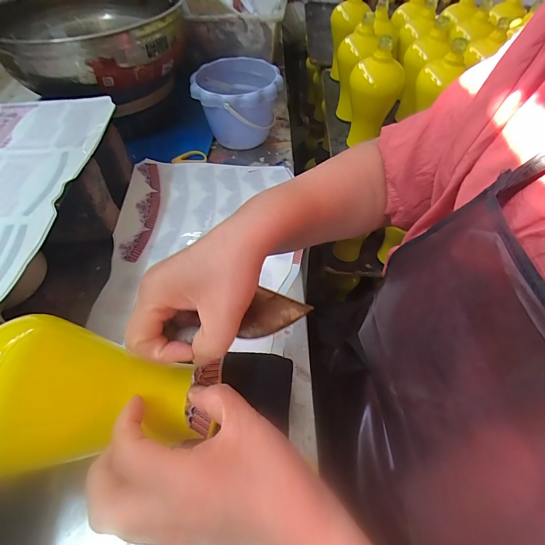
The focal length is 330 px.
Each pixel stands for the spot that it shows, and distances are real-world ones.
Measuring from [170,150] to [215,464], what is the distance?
0.607 m

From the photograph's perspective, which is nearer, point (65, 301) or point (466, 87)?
point (466, 87)

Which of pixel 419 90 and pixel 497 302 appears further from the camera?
pixel 419 90

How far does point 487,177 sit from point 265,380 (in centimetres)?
22.9

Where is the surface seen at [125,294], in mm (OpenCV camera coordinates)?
(-193, 29, 432)

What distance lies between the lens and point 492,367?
17.5cm

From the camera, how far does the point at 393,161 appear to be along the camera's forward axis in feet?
1.010

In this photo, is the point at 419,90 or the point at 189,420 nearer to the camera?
the point at 189,420

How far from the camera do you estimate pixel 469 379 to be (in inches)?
7.32

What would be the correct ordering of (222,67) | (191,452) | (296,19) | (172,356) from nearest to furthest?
(191,452) → (172,356) → (222,67) → (296,19)

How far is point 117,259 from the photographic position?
469 millimetres

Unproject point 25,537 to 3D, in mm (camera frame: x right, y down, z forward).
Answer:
(-217, 233, 289)

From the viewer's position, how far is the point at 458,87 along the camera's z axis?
259mm

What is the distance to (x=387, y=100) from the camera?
25.71 inches

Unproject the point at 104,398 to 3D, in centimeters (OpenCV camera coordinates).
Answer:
(-11.5, 8.7, 22.6)

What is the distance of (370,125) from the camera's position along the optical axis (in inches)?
27.24

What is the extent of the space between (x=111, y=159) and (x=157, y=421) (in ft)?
1.255

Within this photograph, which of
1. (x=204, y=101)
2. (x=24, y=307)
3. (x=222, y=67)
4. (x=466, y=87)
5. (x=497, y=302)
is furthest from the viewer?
(x=222, y=67)

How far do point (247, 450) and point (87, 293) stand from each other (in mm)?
338

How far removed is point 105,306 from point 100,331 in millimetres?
35

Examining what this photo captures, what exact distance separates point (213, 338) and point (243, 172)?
16.85 inches

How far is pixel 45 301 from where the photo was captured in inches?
16.79

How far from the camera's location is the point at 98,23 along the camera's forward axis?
0.611 metres
